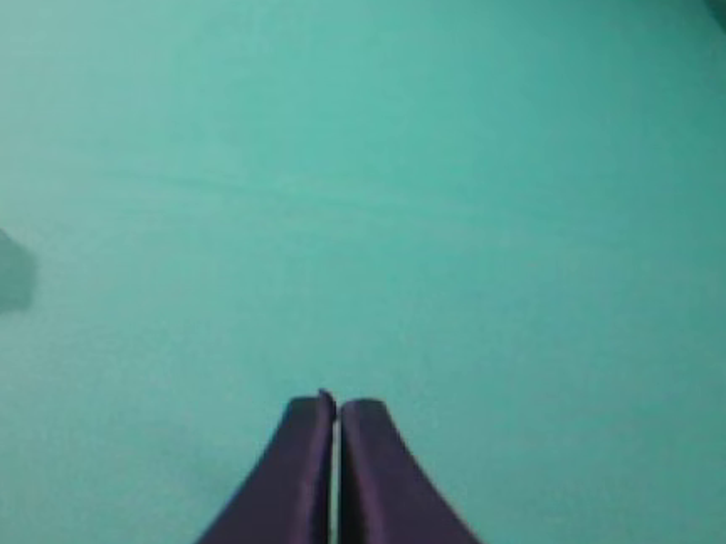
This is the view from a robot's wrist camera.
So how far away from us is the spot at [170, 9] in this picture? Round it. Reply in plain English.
The depth is 21 inches.
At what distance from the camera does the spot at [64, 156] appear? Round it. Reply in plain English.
16 inches from the camera.
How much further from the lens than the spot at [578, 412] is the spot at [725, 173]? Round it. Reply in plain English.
Close to 5 inches.
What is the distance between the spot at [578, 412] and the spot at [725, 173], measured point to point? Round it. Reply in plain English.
approx 8 inches
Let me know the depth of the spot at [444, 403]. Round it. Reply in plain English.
12 inches, roughly.
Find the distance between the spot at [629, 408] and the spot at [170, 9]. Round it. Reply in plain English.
I'd say 16 inches.
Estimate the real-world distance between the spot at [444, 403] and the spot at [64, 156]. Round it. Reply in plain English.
Somewhere around 9 inches.
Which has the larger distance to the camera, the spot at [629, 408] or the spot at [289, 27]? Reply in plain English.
Probably the spot at [289, 27].
